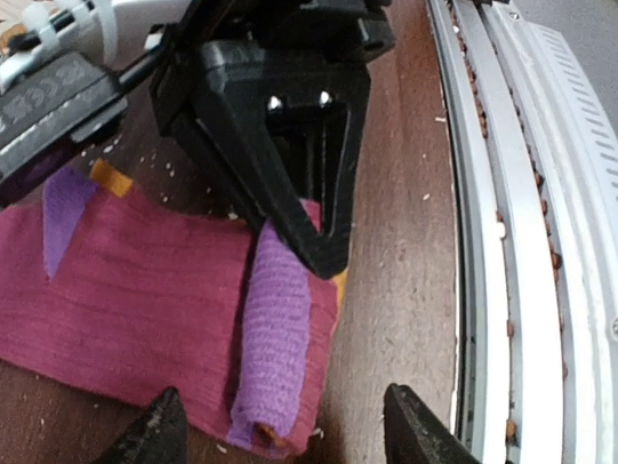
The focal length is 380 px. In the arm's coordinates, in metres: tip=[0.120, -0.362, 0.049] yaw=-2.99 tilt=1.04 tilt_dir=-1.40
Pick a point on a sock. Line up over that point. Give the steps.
Sock: pixel (114, 301)
Going straight down, the gripper lands at: (285, 408)
Gap right in the picture ~ -0.068 m
Gap up in the picture ~ 0.038 m
Picture right, in the arm's axes = (cos(yaw), sin(yaw)) = (cos(-2.99), sin(-2.99)) = (-0.989, -0.151)
Picture up, in the arm's axes = (-sin(yaw), cos(yaw)) = (0.151, -0.989)
Move = gap right * picture right + gap up * picture up = -0.068 * (-0.989, -0.151) + 0.038 * (0.151, -0.989) = (0.073, -0.027) m
New position = tip + move = (0.120, -0.362) + (0.073, -0.027) = (0.193, -0.389) m
Length of the move = sqrt(0.073**2 + (-0.027)**2) = 0.078 m
Lined up already (within 0.02 m)? 0.078 >= 0.02, so no
